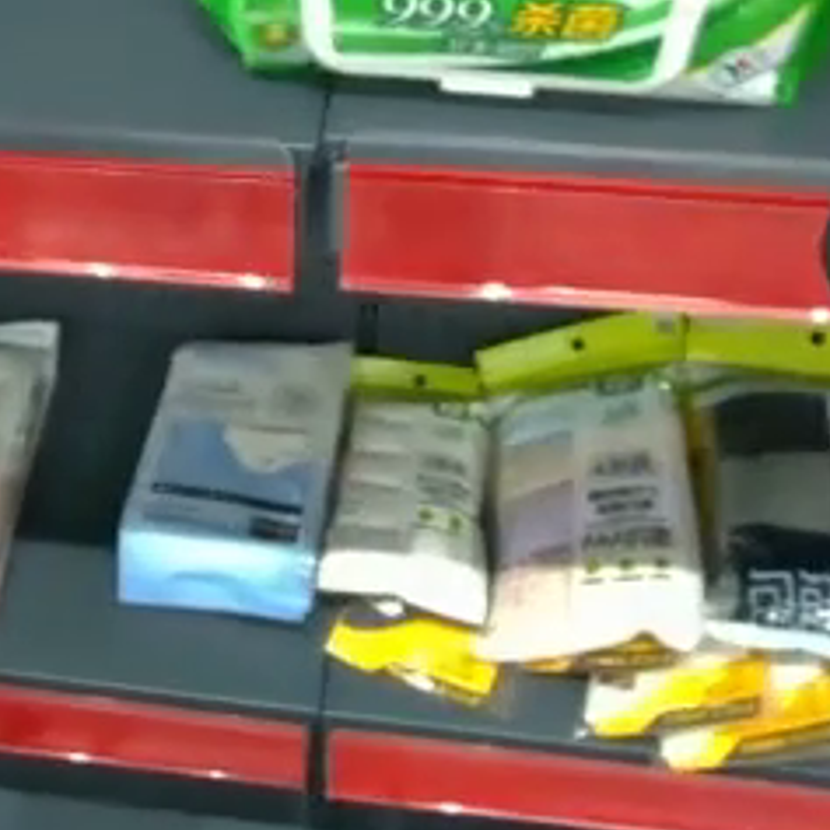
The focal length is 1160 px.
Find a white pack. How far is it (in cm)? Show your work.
Position in the image: (600, 579)
Endpoints: (500, 522), (692, 509)
Apparent size = √((692 - 500)² + (522 - 509)²) = 192 px
Physical size ≈ 10.9 cm
Distance = focal length · physical size / apparent size = 1160 · 10.9 / 192 = 65.9 cm
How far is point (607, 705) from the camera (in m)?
0.631
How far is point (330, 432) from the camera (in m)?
0.737
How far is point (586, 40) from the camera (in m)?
0.340
